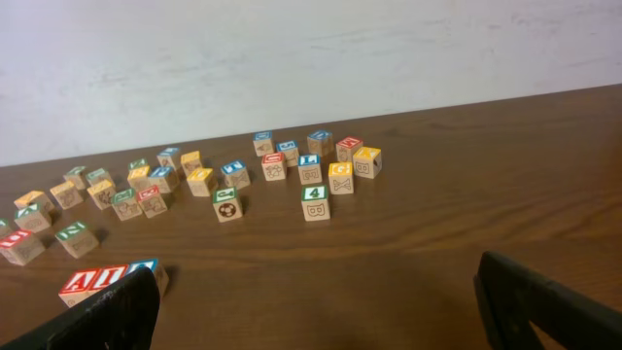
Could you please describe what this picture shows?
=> Many small wooden blocks with coloured faces are scattered across a dark brown wooden surface in front of a plain pale wall, with dark gripper fingers at the lower edges.
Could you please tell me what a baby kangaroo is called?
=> A joey.
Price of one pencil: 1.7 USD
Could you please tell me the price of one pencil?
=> One pencil costs 1.7 USD.
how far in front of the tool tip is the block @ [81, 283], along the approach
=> 15.9 centimetres
